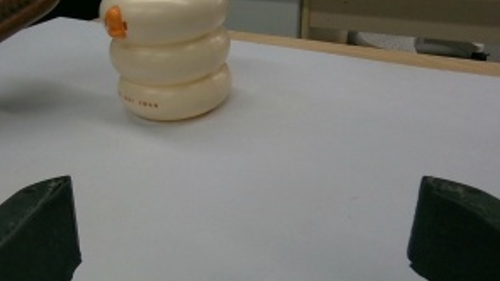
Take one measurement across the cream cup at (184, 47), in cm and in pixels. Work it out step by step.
Real span ~ 9.6 cm
Opposite edges: (110, 51), (229, 46)
Span in the image = sqrt((229 - 110)**2 + (51 - 46)**2) = 119 px
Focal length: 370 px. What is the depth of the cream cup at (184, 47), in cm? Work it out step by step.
Distance from the camera = focal length * real span / span in the image = 370 * 9.6 / 119 = 29.8 cm
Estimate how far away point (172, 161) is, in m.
0.269
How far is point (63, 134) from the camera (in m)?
0.315
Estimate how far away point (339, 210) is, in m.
0.215
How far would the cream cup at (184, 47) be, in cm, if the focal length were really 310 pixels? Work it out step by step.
Distance from the camera = focal length * real span / span in the image = 310 * 9.6 / 119 = 25.0 cm
